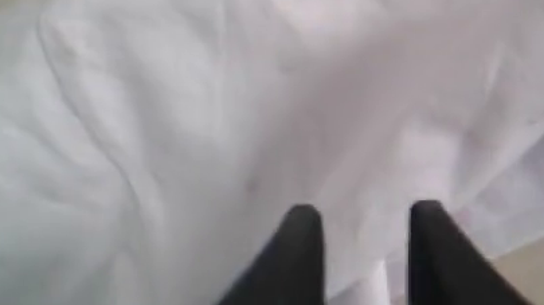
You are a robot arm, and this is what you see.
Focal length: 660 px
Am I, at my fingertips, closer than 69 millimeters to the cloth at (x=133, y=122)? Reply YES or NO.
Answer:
NO
